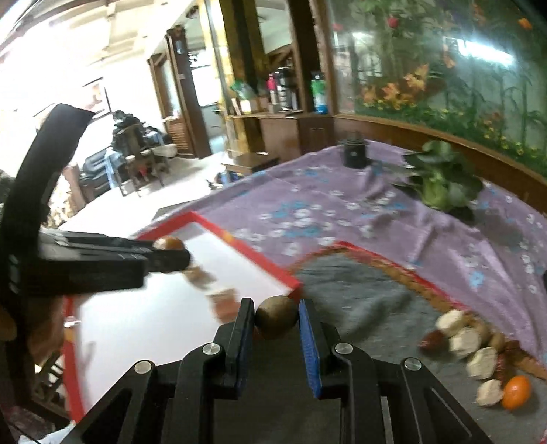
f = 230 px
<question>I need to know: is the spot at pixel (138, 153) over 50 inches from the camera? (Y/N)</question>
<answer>Y.</answer>
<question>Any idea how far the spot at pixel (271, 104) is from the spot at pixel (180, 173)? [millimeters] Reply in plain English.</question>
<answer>Measured in 3D, the distance from the spot at pixel (271, 104) to the spot at pixel (180, 173) is 2077 millimeters.</answer>
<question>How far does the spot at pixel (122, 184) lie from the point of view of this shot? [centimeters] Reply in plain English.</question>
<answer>The spot at pixel (122, 184) has a depth from the camera of 305.6 centimeters.</answer>
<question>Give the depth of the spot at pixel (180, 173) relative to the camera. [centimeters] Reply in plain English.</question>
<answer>The spot at pixel (180, 173) sits 320.3 centimeters from the camera.</answer>
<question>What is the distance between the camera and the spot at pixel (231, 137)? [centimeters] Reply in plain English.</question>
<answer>From the viewpoint of this photo, the spot at pixel (231, 137) is 220.0 centimeters away.</answer>
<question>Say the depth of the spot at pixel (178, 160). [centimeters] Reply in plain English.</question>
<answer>Relative to the camera, the spot at pixel (178, 160) sits at a depth of 385.1 centimeters.</answer>
